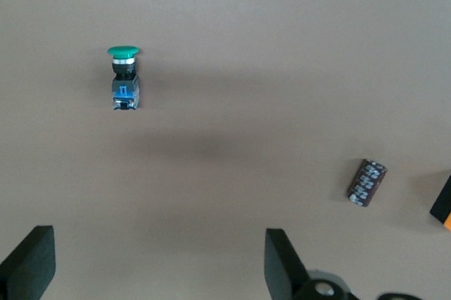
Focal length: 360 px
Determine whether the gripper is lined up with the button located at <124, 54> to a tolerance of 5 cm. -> no
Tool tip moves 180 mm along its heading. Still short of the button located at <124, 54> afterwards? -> yes
